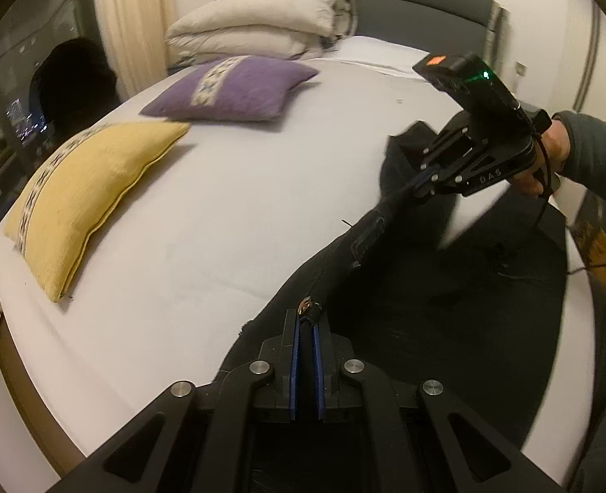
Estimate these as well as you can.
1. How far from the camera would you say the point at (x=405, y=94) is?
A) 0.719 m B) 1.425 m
A
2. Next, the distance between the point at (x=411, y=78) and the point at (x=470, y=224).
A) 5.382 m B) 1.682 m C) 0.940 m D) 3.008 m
C
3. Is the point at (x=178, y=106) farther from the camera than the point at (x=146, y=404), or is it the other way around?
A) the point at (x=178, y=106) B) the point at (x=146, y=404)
A
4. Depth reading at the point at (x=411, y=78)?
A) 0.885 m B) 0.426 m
A
